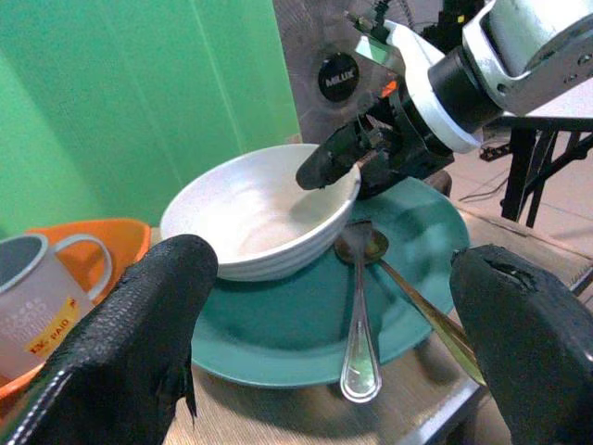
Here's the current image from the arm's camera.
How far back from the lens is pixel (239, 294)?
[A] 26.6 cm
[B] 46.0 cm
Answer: A
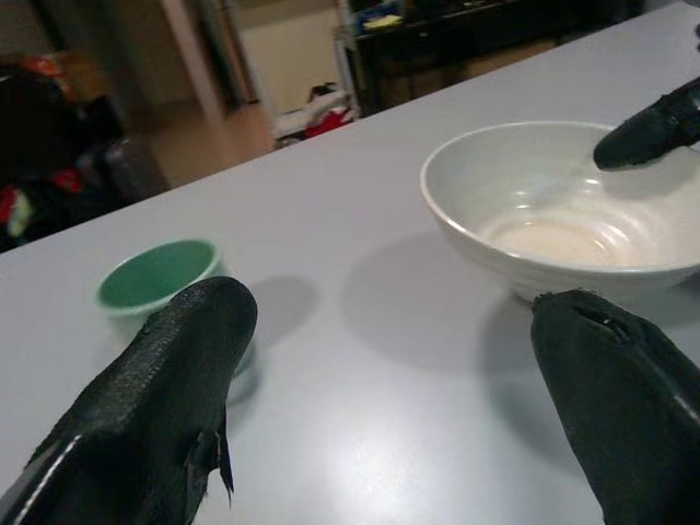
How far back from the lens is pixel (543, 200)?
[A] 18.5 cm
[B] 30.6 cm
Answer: B
